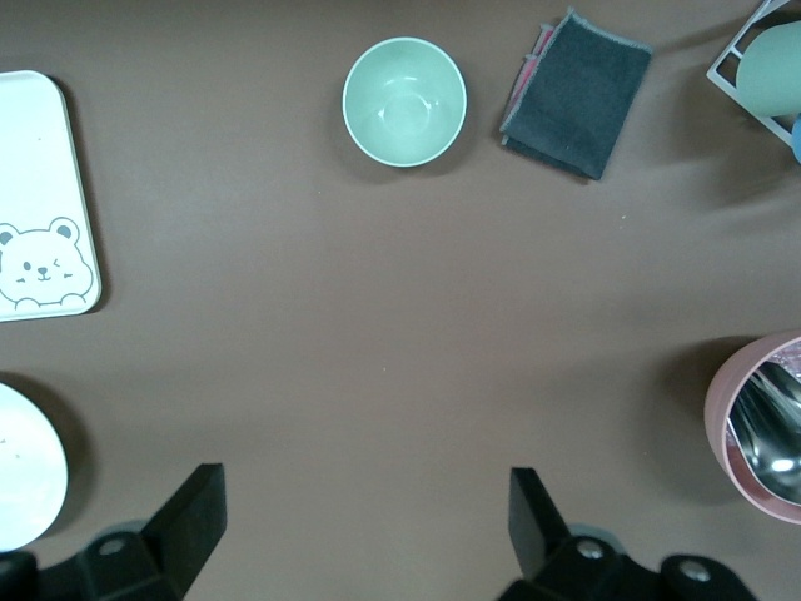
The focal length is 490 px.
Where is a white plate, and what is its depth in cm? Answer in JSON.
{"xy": [31, 451], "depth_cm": 57.9}
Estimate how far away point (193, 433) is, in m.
0.585
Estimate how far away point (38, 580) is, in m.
0.101
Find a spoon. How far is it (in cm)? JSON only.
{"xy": [766, 412], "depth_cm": 50.6}
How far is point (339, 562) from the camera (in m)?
0.602
